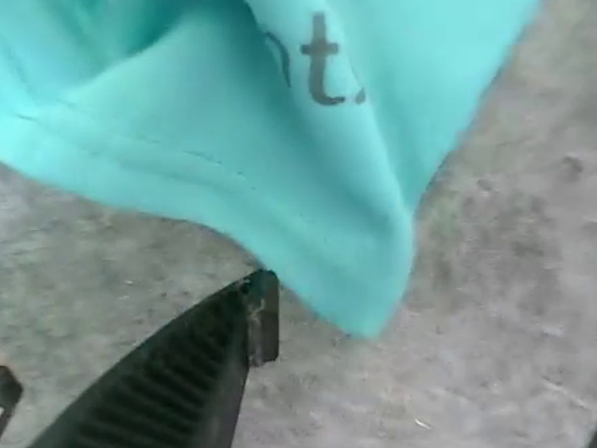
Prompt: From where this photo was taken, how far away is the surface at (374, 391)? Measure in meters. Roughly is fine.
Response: 0.18

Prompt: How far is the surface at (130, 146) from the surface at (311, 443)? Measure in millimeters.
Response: 113

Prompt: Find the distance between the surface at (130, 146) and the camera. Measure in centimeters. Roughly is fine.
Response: 13

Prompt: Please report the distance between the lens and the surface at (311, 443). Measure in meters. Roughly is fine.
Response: 0.19

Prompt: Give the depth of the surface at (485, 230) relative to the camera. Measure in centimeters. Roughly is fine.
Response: 16

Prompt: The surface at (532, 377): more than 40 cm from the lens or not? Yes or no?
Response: no

